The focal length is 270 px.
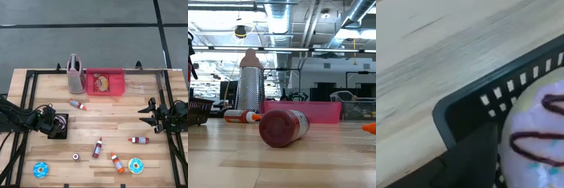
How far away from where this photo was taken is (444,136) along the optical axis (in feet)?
0.366

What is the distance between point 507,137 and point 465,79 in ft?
0.203

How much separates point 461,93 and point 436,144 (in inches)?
2.47

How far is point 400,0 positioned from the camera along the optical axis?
0.188 m

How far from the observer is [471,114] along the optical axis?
0.130m

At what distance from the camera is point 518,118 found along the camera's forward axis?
0.120 metres

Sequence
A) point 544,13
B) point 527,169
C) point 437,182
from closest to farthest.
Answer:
point 437,182 → point 527,169 → point 544,13

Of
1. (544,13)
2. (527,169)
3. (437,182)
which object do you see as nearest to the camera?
(437,182)

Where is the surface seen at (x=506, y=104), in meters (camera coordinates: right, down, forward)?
(0.019, 0.005, 0.141)

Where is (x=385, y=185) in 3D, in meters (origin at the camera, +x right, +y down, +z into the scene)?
(-0.046, 0.052, 0.168)

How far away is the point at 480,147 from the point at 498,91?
0.052 meters

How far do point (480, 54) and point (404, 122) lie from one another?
0.202 ft

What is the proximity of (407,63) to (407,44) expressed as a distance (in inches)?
0.50

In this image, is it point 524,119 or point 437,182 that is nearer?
point 437,182

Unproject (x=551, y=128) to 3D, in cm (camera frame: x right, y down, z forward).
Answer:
(3.6, 1.5, 11.6)

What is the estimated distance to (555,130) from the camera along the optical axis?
0.115 metres

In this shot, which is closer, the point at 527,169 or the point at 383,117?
the point at 527,169

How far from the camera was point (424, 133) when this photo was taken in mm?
171

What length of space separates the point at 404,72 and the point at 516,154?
3.67 inches

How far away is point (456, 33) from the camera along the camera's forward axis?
179mm

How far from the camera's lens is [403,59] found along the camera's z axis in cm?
18.1

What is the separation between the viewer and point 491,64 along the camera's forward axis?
0.173m

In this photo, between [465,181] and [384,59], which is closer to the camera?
[465,181]
